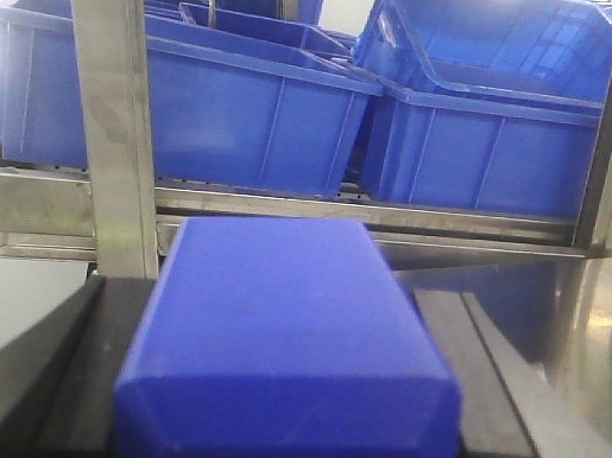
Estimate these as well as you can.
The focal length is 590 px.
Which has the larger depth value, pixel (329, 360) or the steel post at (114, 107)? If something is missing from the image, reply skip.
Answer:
The steel post at (114, 107)
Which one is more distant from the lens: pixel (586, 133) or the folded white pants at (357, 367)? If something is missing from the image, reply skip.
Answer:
skip
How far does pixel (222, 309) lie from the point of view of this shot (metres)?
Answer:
~0.082 m
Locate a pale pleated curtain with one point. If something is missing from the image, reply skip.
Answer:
skip
